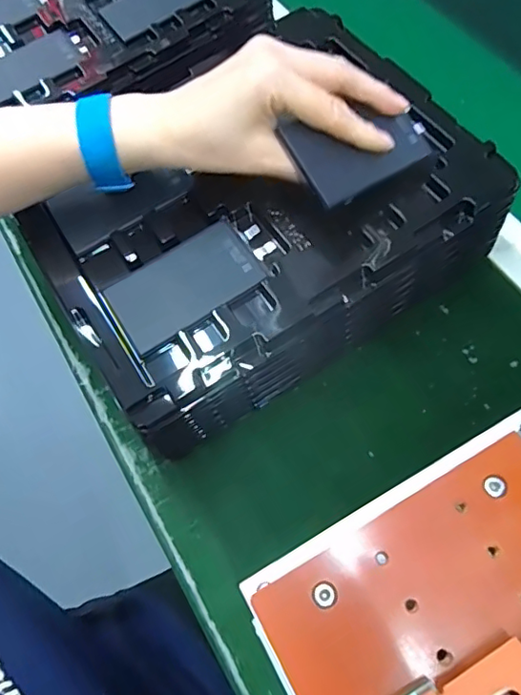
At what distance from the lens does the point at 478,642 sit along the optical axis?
0.214 metres

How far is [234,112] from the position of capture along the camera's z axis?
0.303 meters

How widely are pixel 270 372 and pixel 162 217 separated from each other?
0.404 ft

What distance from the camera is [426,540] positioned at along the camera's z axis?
0.234 meters

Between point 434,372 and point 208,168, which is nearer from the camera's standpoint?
point 208,168

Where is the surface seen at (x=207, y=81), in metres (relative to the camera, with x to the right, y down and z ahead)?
(-0.030, -0.151, 0.311)

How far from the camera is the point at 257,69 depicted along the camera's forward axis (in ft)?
0.969

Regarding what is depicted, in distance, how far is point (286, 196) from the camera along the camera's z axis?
345 millimetres

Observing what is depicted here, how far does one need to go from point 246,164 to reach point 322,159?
4.4cm

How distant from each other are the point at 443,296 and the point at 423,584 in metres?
0.225

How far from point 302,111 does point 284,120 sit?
0.57 inches

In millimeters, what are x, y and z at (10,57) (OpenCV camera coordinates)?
(-216, -252, 475)

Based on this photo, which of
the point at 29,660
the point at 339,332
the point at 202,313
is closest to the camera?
the point at 29,660

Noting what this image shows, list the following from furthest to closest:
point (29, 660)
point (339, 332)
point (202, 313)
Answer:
point (339, 332)
point (202, 313)
point (29, 660)

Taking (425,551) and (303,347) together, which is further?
(303,347)

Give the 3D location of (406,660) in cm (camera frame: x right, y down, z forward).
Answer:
(5.5, 11.9, 21.6)

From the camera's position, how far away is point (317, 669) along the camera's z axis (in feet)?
0.722

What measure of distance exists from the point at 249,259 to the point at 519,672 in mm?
240

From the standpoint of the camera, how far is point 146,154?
321mm

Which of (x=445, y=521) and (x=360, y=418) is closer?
(x=445, y=521)

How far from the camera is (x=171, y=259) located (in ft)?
1.120

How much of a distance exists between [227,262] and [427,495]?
0.575ft

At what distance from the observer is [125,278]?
342mm
